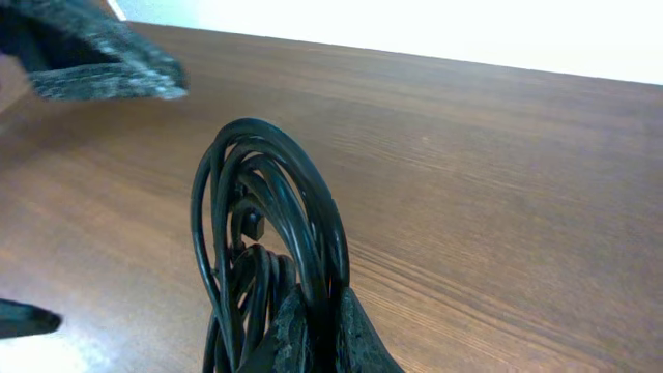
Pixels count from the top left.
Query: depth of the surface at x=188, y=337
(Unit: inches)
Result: Roughly 15.1 in.
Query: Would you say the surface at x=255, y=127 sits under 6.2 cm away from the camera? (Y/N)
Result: N.
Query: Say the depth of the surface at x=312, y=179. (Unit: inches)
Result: Roughly 4.1 in.
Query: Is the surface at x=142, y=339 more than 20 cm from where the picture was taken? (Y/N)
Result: Y.
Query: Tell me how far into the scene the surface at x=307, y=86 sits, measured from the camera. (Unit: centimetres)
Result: Roughly 61.4 cm.
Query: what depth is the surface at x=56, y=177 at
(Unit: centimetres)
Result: Roughly 58.9 cm.
